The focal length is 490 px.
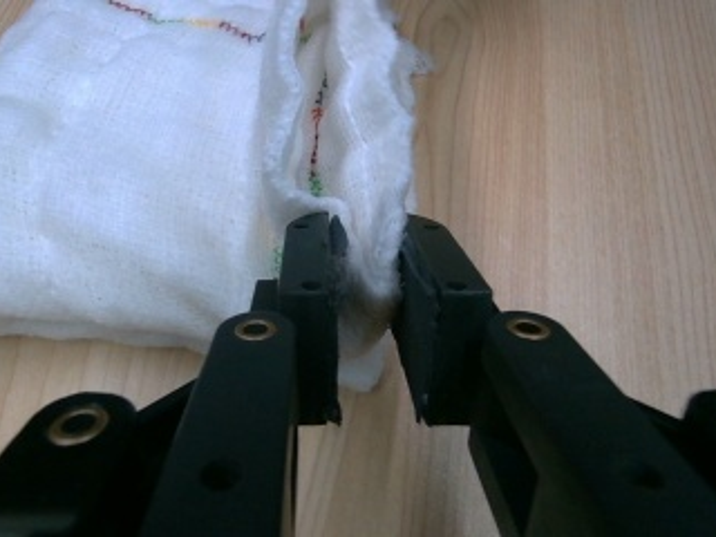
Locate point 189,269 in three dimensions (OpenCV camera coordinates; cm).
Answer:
(-3.7, 0.0, 10.3)

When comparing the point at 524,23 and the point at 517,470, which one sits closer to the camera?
the point at 517,470

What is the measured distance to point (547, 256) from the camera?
140mm

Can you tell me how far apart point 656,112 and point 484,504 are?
13.3 cm

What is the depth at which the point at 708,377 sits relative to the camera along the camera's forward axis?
125 millimetres

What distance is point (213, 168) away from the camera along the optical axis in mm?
108

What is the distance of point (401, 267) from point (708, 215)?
0.107m

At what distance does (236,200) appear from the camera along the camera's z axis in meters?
0.104

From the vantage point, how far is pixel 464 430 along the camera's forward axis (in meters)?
0.120

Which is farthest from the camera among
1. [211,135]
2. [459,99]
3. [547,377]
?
[459,99]

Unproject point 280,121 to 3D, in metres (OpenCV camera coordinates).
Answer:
(-0.017, -0.032, 0.105)

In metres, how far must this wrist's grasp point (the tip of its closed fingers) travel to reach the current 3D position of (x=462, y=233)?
0.044

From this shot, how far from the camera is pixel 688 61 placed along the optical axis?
0.559 ft

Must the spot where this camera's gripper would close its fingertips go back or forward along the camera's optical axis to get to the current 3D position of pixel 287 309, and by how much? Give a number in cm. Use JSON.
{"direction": "back", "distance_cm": 3.7}

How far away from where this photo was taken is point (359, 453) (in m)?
0.118

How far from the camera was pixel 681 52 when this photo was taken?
172 millimetres

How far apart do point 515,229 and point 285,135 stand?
7.5 cm

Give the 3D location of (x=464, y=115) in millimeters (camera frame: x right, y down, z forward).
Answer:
(35, -51, 163)

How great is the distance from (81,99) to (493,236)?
0.391 ft

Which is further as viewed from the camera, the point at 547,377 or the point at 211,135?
the point at 211,135

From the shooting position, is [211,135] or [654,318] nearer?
[211,135]

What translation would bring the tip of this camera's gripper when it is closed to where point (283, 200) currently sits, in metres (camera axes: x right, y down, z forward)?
(-0.019, -0.021, -0.014)

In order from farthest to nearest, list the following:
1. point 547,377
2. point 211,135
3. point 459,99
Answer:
point 459,99 > point 211,135 > point 547,377

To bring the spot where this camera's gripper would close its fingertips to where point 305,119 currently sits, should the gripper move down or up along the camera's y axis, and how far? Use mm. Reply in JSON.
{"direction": "up", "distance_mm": 40}

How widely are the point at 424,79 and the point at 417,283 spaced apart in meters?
0.110

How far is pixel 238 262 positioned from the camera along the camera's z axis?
102 mm

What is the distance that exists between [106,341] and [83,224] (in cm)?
3.6
